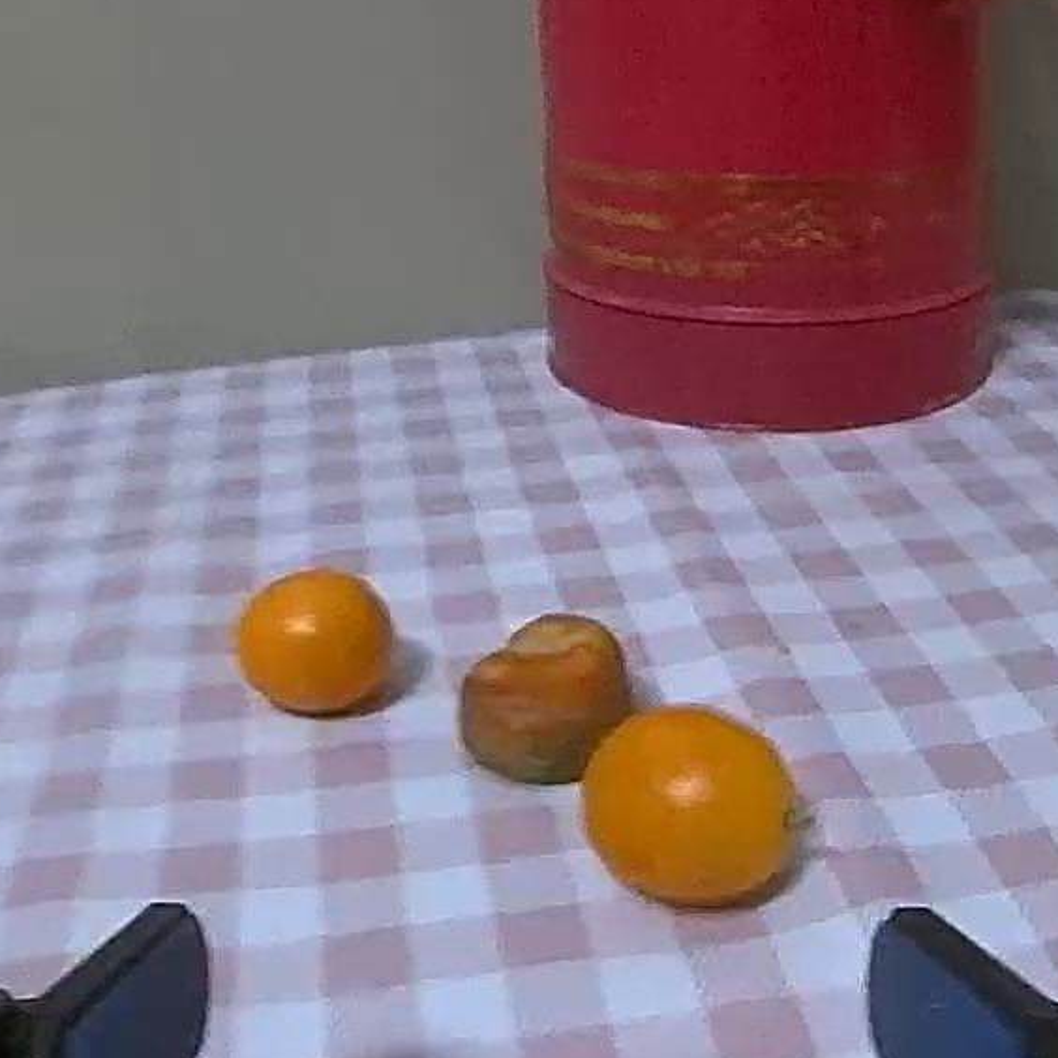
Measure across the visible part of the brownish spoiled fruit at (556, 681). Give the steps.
Physical size ≈ 3.6 cm
Edges: (486, 771), (601, 625)
Size in pixels = √((601 - 486)² + (771 - 625)²) = 186 px
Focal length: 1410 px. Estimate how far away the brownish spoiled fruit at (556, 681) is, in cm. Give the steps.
Distance from the camera = focal length · physical size / size in pixels = 1410 · 3.6 / 186 = 27.3 cm
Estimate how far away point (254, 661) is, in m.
0.29
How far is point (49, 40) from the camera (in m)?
0.48
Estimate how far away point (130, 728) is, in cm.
29.6
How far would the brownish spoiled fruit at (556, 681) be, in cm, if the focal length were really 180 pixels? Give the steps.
Distance from the camera = focal length · physical size / size in pixels = 180 · 3.6 / 186 = 3.5 cm
